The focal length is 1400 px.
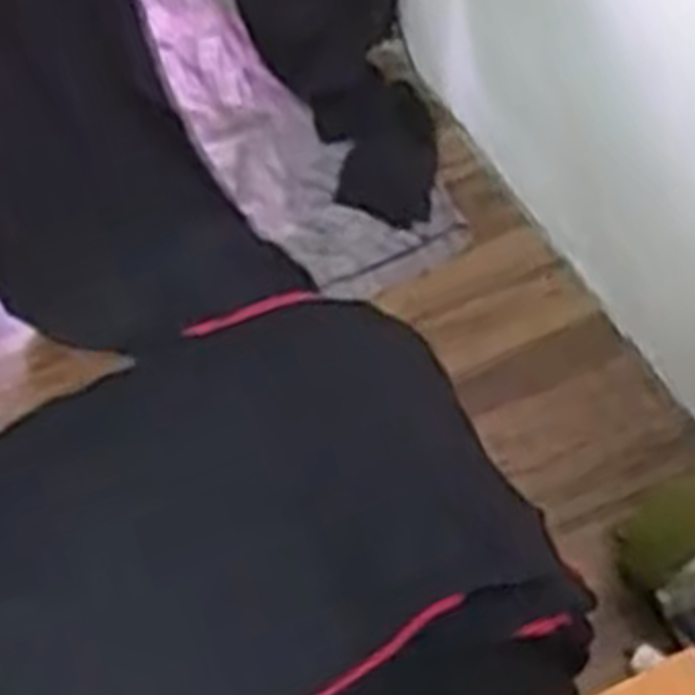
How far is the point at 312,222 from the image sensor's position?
6.958ft

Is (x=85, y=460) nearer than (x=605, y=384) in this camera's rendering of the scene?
Yes

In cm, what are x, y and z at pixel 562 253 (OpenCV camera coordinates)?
(31.7, -13.9, 206.3)

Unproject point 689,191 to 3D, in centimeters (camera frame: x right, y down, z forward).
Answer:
(48.0, -21.8, 195.8)

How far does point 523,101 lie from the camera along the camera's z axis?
2.19m

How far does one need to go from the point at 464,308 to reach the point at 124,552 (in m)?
0.95

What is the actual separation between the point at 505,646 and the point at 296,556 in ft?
0.62

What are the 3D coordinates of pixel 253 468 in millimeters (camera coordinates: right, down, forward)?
(-80, 103, 1201)

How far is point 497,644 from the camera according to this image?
3.585 ft

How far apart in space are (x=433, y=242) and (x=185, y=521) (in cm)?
98.6

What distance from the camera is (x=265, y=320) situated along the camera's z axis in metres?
1.25

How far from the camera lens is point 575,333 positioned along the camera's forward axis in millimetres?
1997

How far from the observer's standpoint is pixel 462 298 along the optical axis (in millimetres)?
2049

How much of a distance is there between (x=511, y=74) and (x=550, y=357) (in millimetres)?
495

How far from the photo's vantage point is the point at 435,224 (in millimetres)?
2103

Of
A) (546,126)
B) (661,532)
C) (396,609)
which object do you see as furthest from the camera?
(546,126)

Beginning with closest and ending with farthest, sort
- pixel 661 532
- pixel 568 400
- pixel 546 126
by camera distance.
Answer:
pixel 661 532 < pixel 568 400 < pixel 546 126

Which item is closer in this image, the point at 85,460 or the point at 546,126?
the point at 85,460

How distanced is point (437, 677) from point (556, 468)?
85.1 centimetres

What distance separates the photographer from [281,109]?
213.2 centimetres

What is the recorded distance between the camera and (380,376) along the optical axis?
1221 mm

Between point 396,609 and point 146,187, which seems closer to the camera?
point 396,609

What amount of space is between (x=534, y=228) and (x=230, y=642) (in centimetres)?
109.4
